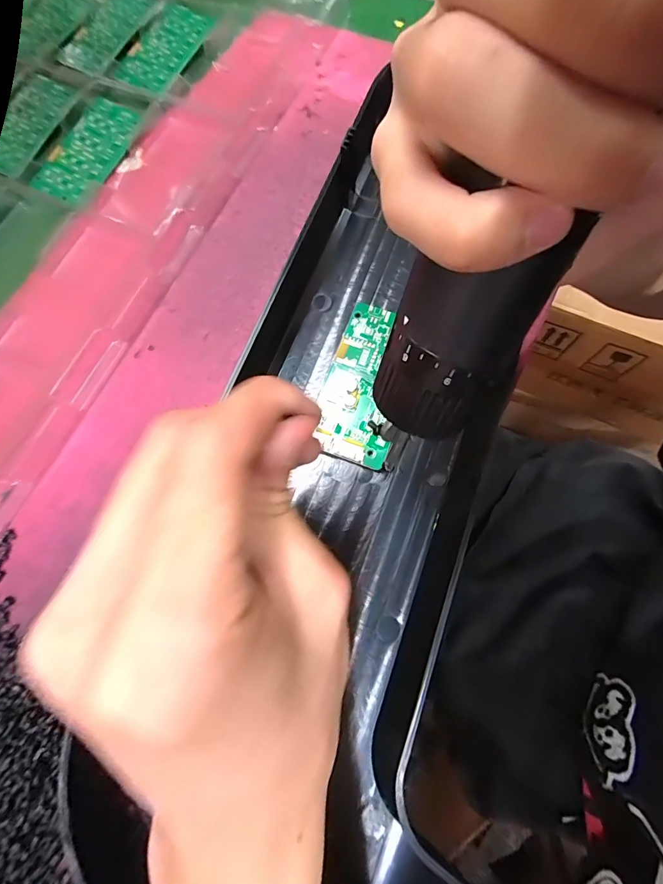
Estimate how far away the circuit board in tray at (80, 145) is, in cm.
32.2
